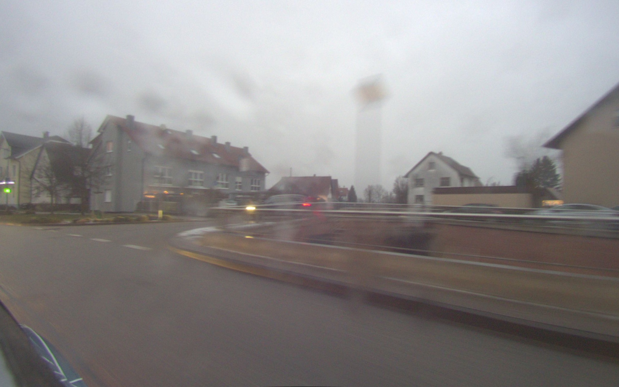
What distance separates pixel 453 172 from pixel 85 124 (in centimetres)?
4837

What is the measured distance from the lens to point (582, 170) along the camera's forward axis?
26202 mm

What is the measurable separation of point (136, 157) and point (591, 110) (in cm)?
4266

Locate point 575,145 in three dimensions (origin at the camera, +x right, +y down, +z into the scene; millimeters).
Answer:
(22458, -3768, 26681)

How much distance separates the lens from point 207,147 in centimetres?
4610

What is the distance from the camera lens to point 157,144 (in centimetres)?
3793

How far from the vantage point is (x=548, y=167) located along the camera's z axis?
14.7m

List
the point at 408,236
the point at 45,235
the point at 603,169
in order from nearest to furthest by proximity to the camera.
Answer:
the point at 408,236 → the point at 45,235 → the point at 603,169

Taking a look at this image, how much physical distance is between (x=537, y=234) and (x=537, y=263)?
11470mm

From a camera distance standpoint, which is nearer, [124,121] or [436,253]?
[436,253]

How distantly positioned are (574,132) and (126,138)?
4407 cm

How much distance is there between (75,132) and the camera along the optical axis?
2847 cm

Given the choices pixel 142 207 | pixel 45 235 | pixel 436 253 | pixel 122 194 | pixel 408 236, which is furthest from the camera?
pixel 122 194

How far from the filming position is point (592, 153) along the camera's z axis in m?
25.6

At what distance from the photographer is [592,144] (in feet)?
84.1

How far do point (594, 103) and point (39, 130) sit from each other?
7952 centimetres

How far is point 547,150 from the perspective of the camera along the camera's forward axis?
15.4 m

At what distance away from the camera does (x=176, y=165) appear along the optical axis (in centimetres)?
3818

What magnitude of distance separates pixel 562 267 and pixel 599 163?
19.0 metres

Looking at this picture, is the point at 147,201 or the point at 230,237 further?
the point at 147,201

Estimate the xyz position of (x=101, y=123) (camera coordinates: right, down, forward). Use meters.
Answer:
(-23.88, -7.82, 37.75)

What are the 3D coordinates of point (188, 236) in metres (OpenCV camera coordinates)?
(-3.91, 1.44, 10.78)

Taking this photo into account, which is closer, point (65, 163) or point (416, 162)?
point (65, 163)
